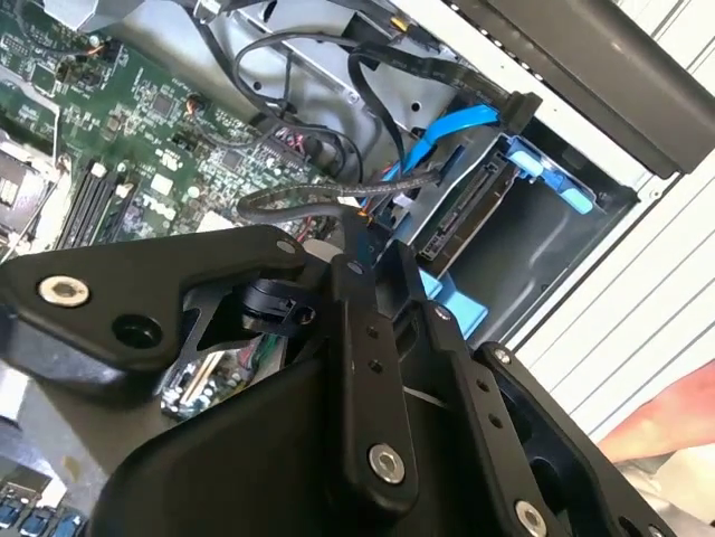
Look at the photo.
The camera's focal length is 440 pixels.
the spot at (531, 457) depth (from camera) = 104 mm
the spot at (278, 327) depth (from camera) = 111 mm
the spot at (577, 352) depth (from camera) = 426 mm
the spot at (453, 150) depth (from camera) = 240 mm
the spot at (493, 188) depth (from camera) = 208 mm
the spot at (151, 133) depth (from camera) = 319 mm
